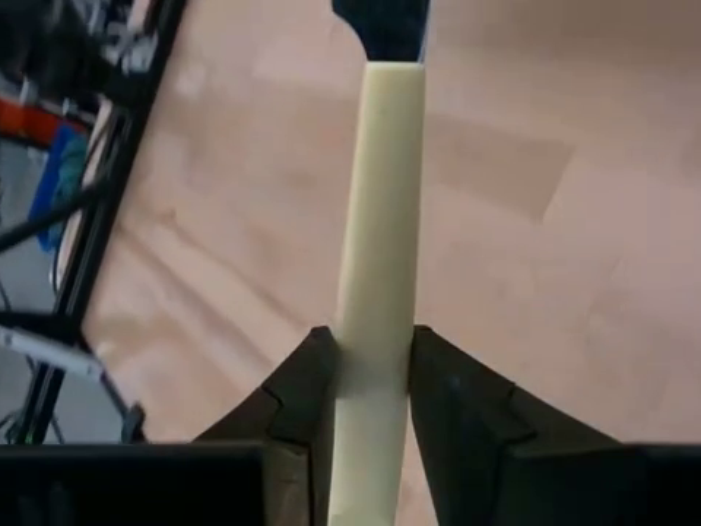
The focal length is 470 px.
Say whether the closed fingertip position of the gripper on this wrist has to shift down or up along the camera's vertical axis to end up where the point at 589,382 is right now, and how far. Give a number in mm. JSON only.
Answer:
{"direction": "down", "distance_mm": 44}

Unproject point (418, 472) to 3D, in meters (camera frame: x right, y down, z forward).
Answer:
(0.044, 0.137, 0.311)

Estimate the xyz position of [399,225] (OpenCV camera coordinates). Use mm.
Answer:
(9, -7, 89)

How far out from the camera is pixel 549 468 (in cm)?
5.0

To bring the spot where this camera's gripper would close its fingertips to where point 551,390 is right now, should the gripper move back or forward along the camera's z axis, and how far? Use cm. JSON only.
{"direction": "forward", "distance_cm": 16.0}

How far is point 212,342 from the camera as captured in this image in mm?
474

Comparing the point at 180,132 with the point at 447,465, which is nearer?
the point at 447,465

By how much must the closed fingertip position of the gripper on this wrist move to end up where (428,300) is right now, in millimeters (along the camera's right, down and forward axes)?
(49, 6, 217)

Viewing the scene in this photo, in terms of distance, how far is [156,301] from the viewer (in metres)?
0.56

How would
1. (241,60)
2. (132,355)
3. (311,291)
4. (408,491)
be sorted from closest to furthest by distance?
(408,491), (311,291), (241,60), (132,355)

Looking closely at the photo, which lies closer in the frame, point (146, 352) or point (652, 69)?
point (652, 69)

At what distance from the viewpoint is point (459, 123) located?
336mm

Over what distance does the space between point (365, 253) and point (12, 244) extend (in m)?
0.67

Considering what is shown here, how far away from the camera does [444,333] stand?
31.6cm

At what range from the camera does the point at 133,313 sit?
593 mm

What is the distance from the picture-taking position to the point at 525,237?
0.962 ft

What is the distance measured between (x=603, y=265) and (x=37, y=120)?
2643 millimetres

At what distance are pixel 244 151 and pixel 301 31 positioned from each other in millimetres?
131

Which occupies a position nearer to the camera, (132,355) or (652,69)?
(652,69)

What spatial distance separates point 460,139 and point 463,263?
0.287ft

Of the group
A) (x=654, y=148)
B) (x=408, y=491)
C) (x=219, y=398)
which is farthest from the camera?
(x=219, y=398)

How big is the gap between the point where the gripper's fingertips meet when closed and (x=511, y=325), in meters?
0.20

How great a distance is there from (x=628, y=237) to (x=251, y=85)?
1.300 feet

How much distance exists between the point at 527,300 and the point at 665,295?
0.07 m

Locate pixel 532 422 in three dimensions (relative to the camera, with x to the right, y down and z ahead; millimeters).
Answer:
(24, 21, 64)

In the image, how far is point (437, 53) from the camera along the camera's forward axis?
35.8 cm

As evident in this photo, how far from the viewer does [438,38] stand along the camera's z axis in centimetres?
35.9
